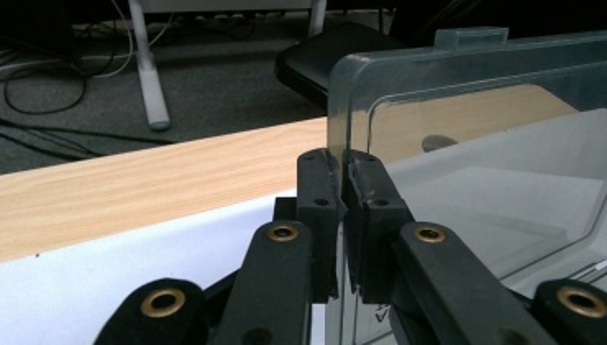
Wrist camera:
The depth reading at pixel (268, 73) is 1.65 metres.
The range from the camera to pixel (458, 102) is 0.15 metres.
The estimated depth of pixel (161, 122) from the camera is 1.26 metres.
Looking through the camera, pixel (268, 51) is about 1.80 metres away.
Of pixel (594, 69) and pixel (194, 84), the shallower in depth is pixel (594, 69).
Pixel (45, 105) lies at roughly 1.29 metres from the camera.
